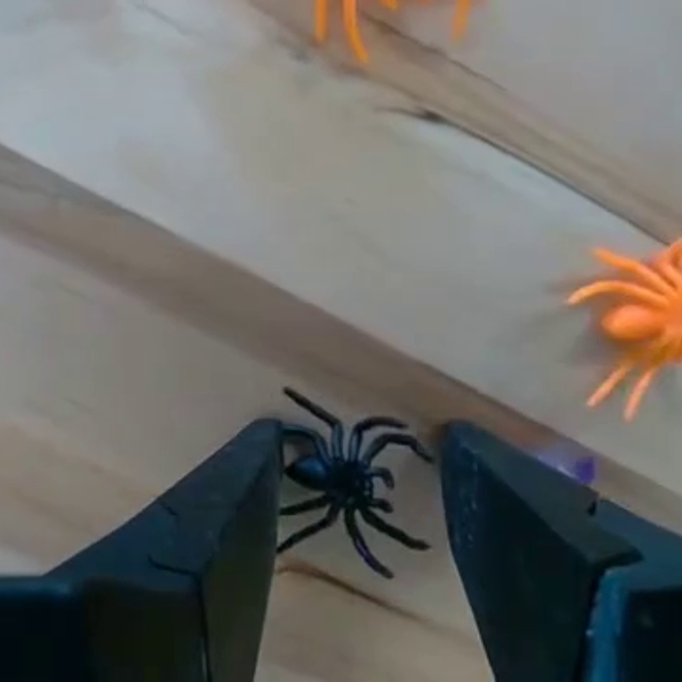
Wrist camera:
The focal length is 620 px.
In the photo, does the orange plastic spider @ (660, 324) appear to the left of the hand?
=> no
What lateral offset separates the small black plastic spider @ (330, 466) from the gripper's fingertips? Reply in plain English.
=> Lining my fingers up with the small black plastic spider @ (330, 466) takes a sideways move of 0.6cm to the left.
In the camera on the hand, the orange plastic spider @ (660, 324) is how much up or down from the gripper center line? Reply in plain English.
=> In the wrist camera image, the vertical offset of the orange plastic spider @ (660, 324) from the gripper's pointing line is 2.2cm up.
